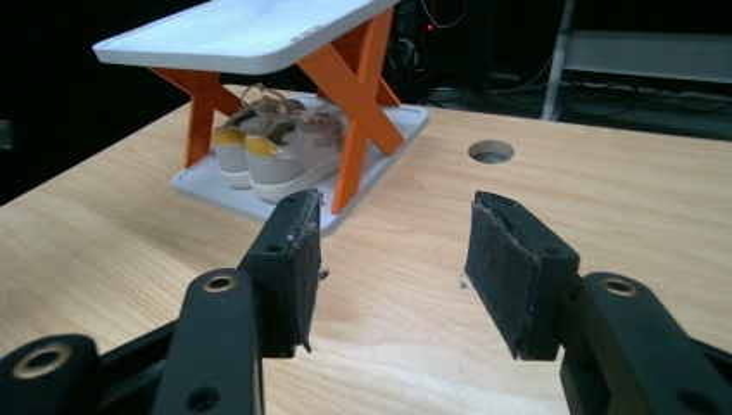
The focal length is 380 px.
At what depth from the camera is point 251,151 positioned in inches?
14.30

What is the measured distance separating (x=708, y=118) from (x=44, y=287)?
208.7 cm

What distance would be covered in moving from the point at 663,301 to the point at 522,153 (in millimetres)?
203

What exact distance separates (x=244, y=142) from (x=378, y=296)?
219 mm

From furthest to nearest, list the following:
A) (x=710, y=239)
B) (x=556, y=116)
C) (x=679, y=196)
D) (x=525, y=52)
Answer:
(x=525, y=52) > (x=556, y=116) > (x=679, y=196) > (x=710, y=239)

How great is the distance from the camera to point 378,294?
29.6 centimetres

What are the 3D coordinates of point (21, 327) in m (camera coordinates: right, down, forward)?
(-0.298, 0.105, 0.324)

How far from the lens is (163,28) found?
381 mm

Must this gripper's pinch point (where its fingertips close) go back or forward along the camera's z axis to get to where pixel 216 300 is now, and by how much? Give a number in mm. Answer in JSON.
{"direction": "back", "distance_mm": 46}

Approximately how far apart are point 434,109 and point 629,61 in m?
1.243

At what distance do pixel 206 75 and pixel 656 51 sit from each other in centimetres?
148.4

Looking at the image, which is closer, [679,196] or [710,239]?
[710,239]

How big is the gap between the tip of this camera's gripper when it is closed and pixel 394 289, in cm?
19.5

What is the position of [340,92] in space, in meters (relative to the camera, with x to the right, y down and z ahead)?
(-0.021, -0.098, 0.322)

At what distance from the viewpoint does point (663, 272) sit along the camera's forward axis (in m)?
0.274

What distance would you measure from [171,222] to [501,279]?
15.86 inches

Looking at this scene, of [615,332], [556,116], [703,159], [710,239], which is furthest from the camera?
[556,116]

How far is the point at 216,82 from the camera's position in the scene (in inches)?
18.88

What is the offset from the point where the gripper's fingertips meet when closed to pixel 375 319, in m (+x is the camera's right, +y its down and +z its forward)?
(-0.001, 0.077, 0.167)

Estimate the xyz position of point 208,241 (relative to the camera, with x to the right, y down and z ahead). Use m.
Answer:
(-0.158, 0.034, 0.376)

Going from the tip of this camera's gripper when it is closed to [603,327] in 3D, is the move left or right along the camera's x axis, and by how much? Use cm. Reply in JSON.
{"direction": "right", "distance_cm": 3.0}

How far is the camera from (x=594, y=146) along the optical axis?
403mm

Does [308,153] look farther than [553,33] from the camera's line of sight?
No

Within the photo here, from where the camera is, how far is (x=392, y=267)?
316 millimetres

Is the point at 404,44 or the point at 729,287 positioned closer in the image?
the point at 729,287

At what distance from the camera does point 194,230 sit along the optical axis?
1.285ft

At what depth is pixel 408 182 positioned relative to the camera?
1.317 ft
